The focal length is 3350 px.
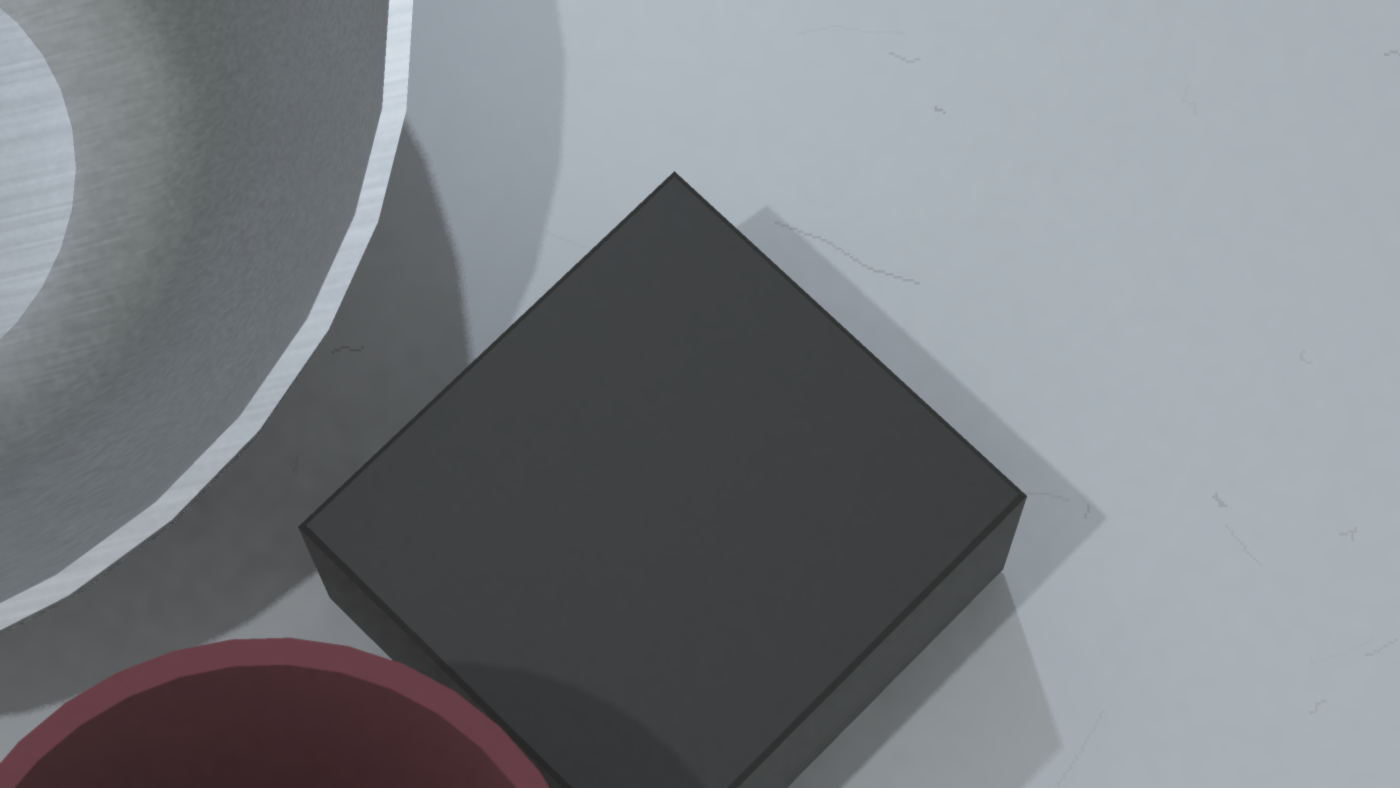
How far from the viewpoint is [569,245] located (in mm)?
470

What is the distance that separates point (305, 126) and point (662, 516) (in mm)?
76

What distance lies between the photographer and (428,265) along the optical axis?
0.469 m

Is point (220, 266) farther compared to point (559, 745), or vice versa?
point (220, 266)

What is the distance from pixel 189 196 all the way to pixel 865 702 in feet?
0.381

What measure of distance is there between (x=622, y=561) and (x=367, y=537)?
0.032 meters

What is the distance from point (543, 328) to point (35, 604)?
0.073 m

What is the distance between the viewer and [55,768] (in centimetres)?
36.2

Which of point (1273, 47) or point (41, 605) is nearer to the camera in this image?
point (41, 605)

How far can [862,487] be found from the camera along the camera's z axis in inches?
16.50

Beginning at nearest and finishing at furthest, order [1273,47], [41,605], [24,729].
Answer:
[41,605], [24,729], [1273,47]

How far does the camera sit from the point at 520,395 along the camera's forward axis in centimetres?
42.3

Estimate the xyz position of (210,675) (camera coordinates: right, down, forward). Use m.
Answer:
(-0.053, 0.030, 0.361)

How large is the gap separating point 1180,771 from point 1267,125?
94mm

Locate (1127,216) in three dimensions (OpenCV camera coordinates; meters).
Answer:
(0.060, -0.025, 0.471)

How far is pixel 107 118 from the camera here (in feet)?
1.543

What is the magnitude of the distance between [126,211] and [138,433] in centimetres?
3.9

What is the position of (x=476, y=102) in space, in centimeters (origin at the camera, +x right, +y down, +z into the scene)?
(-3.2, -4.1, 47.6)

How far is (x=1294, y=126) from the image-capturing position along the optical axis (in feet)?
1.557

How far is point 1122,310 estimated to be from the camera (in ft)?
1.530

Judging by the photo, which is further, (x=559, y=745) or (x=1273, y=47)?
(x=1273, y=47)

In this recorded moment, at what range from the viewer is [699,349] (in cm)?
42.5

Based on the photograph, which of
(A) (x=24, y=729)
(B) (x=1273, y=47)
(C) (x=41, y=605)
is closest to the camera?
(C) (x=41, y=605)
